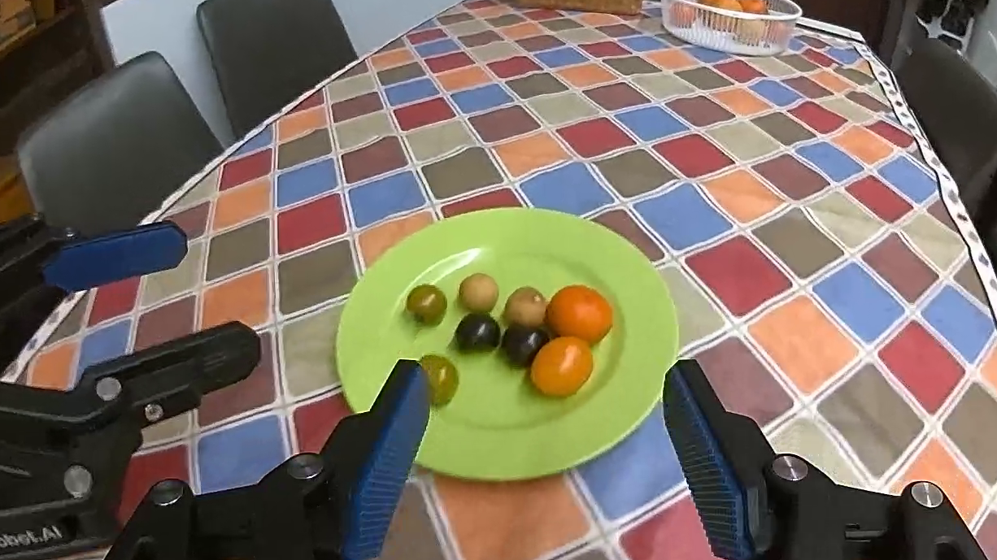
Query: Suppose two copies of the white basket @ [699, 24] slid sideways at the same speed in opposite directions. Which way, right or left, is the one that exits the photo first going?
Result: right
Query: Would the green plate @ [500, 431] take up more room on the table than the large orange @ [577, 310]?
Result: yes
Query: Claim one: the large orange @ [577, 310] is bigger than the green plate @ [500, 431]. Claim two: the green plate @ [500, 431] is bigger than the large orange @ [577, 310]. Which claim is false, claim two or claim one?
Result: claim one
